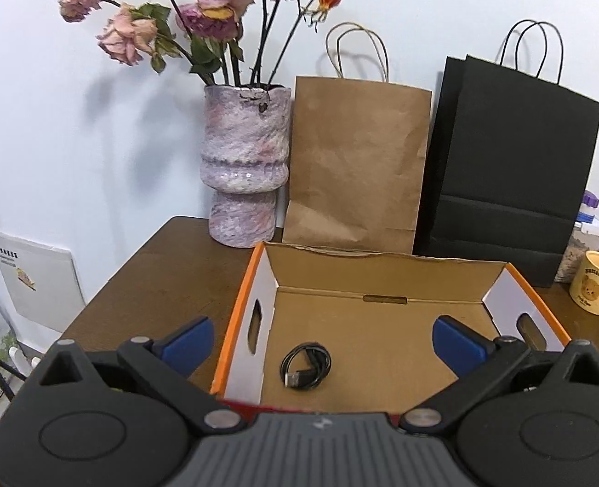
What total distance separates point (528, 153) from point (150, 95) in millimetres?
636

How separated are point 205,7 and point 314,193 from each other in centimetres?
31.8

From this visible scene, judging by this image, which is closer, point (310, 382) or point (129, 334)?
point (310, 382)

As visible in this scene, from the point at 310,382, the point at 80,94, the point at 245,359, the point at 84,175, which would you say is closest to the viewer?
the point at 245,359

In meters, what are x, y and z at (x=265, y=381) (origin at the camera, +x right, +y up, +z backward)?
(-0.033, -0.130, -0.307)

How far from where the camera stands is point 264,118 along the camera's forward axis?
0.431 meters

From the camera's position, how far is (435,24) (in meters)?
0.428

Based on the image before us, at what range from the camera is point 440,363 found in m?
0.334

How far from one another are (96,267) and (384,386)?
73.7 centimetres

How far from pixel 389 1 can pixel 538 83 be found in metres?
0.257

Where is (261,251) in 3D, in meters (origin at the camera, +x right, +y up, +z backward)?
(-0.043, -0.009, -0.387)

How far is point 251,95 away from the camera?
1.328 feet

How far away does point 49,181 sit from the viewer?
2.145 ft

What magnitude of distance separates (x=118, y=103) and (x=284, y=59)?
1.089 feet

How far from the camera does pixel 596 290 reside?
394 millimetres

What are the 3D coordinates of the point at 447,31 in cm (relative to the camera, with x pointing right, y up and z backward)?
(22.9, 33.4, -43.1)

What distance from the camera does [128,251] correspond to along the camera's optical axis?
70.6 cm

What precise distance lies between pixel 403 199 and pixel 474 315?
200 millimetres

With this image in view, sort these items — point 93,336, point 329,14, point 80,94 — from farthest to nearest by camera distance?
point 80,94, point 329,14, point 93,336

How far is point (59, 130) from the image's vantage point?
59.2cm

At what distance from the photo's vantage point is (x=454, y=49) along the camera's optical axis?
44.3cm

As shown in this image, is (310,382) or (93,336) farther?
(93,336)
